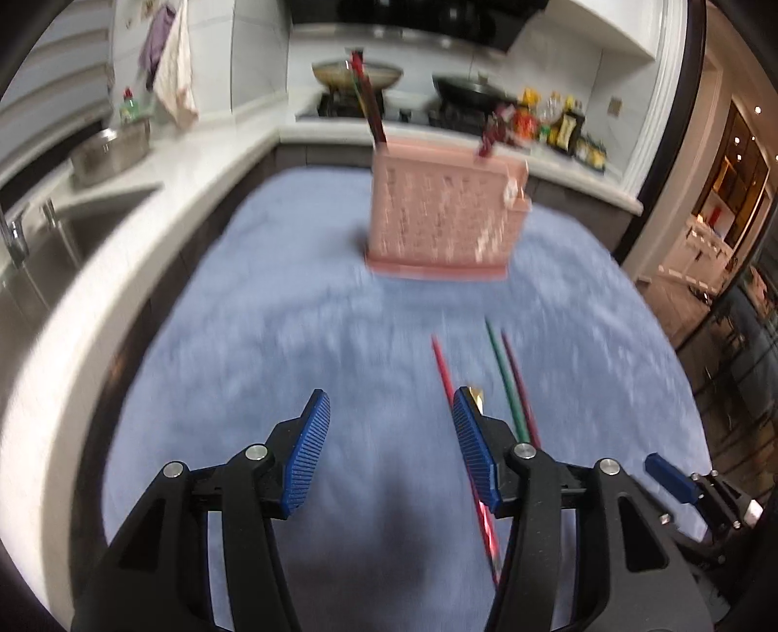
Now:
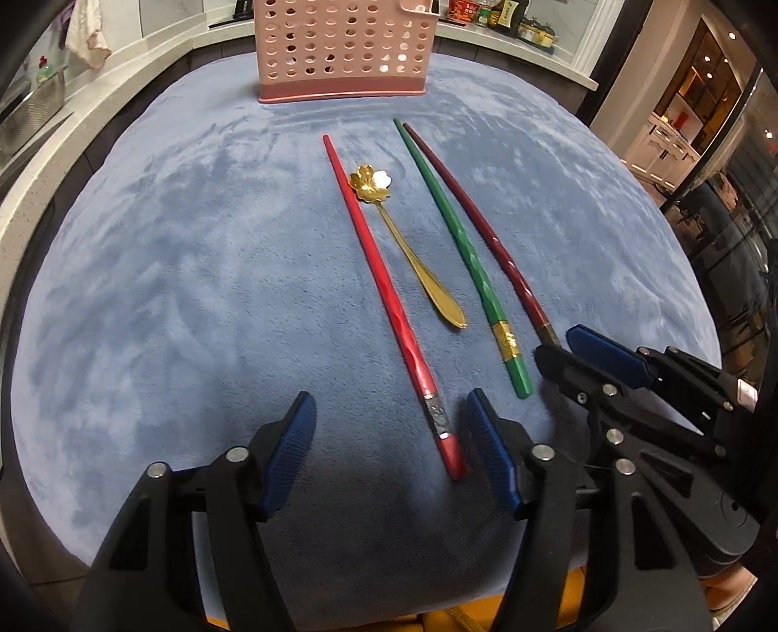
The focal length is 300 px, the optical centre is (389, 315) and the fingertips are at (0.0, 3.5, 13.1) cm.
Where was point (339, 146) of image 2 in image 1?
[445, 353]
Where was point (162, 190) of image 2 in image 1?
[294, 367]
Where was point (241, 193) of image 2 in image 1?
[372, 396]
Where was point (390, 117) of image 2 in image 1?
[482, 317]
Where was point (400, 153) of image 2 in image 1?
[491, 365]
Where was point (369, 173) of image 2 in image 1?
[473, 396]
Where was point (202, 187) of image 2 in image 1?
[335, 378]
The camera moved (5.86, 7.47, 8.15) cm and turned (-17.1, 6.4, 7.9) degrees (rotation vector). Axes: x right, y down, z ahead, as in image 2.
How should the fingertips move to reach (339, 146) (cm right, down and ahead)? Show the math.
In image 1: (445, 353)
Lens distortion: too large to triangulate
Estimated depth ~ 19.9 cm
Right of the camera ~ -3.8 cm
Down from the camera ~ -12.8 cm
From the fingertips = (right, down, depth) - fingertips = (-3.8, -12.8, 19.9) - (0.0, 3.5, 13.1) = (-3.8, -16.3, 6.8) cm
Between the fingers? no
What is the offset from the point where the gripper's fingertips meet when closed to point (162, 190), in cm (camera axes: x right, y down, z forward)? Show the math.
In image 1: (294, 367)
Lens distortion: too large to triangulate
Estimated depth ~ 15.9 cm
Right of the camera ~ -16.8 cm
Down from the camera ~ -9.2 cm
From the fingertips = (right, down, depth) - fingertips = (-16.8, -9.2, 15.9) - (0.0, 3.5, 13.1) = (-16.8, -12.7, 2.8) cm
Between the fingers? no
